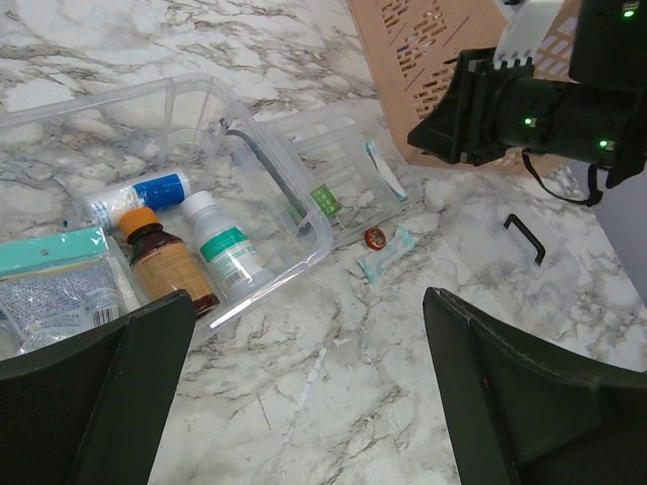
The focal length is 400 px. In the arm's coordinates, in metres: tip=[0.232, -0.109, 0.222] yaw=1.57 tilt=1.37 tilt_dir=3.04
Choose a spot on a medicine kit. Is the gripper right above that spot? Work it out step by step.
Medicine kit: pixel (194, 197)
Where the gripper would land: (199, 379)
Gap right in the image: about -0.031 m
Gap up in the image: about 0.144 m
Image right, in the arm's axes = (cos(yaw), sin(yaw)) = (cos(1.57), sin(1.57)) = (0.001, 1.000)
Image up, in the arm's axes = (-sin(yaw), cos(yaw)) = (-1.000, 0.001)
Move = gap right * image right + gap up * image up = -0.031 * (0.001, 1.000) + 0.144 * (-1.000, 0.001) = (-0.144, -0.031) m
Goal = tip + move = (0.232, -0.109) + (-0.144, -0.031) = (0.088, -0.140) m
Distance to move = sqrt((-0.144)^2 + (-0.031)^2) = 0.147 m
Lined up (within 0.02 m)? 0.147 >= 0.02, so no
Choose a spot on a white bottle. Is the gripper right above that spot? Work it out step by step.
White bottle: pixel (233, 260)
Where the gripper would land: (199, 379)
Gap right in the image: about 0.006 m
Gap up in the image: about 0.088 m
Image right, in the arm's axes = (cos(yaw), sin(yaw)) = (cos(1.57), sin(1.57)) = (0.001, 1.000)
Image up, in the arm's axes = (-sin(yaw), cos(yaw)) = (-1.000, 0.001)
Move = gap right * image right + gap up * image up = 0.006 * (0.001, 1.000) + 0.088 * (-1.000, 0.001) = (-0.088, 0.006) m
Goal = tip + move = (0.232, -0.109) + (-0.088, 0.006) = (0.144, -0.103) m
Distance to move = sqrt((-0.088)^2 + 0.006^2) = 0.088 m
Lined up (within 0.02 m)? 0.088 >= 0.02, so no
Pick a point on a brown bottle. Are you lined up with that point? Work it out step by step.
Brown bottle: pixel (163, 263)
Where the gripper would land: (199, 379)
Gap right in the image: about -0.046 m
Gap up in the image: about 0.075 m
Image right, in the arm's axes = (cos(yaw), sin(yaw)) = (cos(1.57), sin(1.57)) = (0.001, 1.000)
Image up, in the arm's axes = (-sin(yaw), cos(yaw)) = (-1.000, 0.001)
Move = gap right * image right + gap up * image up = -0.046 * (0.001, 1.000) + 0.075 * (-1.000, 0.001) = (-0.075, -0.046) m
Goal = tip + move = (0.232, -0.109) + (-0.075, -0.046) = (0.157, -0.155) m
Distance to move = sqrt((-0.075)^2 + (-0.046)^2) = 0.088 m
Lined up (within 0.02 m)? 0.088 >= 0.02, so no
